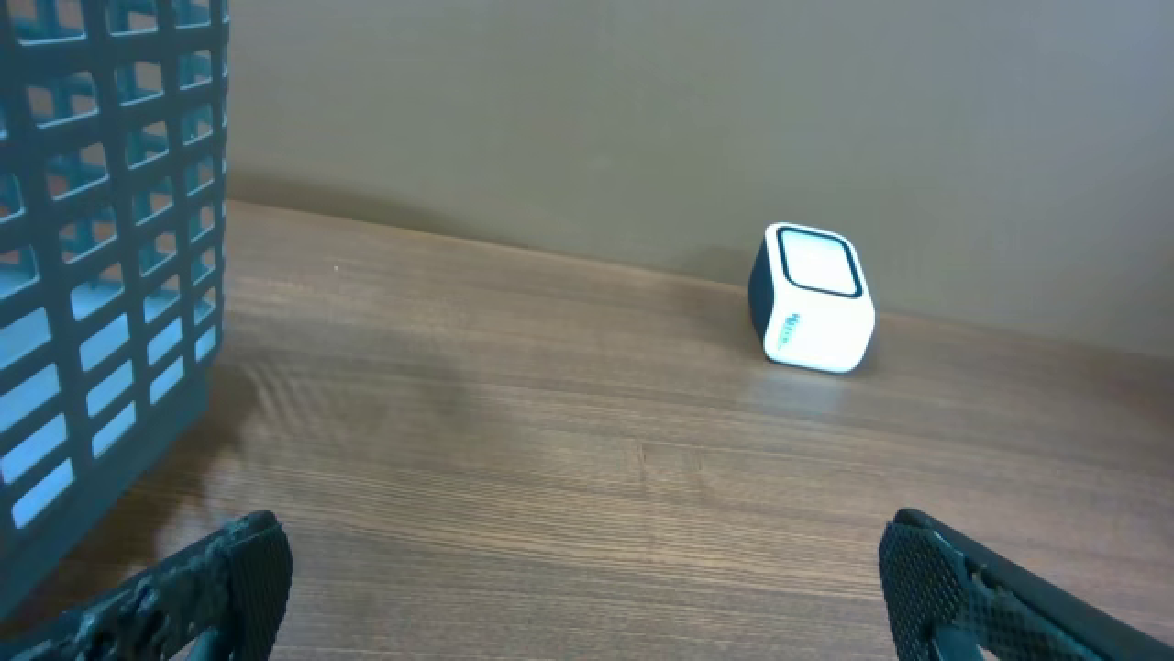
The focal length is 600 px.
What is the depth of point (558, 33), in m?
0.522
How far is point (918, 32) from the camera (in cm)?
52.1
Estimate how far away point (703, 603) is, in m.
0.294
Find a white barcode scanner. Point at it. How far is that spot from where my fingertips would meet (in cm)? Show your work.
Where the fingertips would meet: at (583, 542), depth ~ 9.5 cm
White barcode scanner: at (813, 314), depth ~ 49.3 cm
Ahead = object depth - fingertip depth = 49.3 - 9.5 = 39.8 cm
Right of the fingertips ~ 18.7 cm
Down from the fingertips ~ -4.8 cm
Total distance = sqrt(ahead**2 + right**2 + down**2) = sqrt(39.8**2 + 18.7**2 + (-4.8)**2) = 44.2 cm
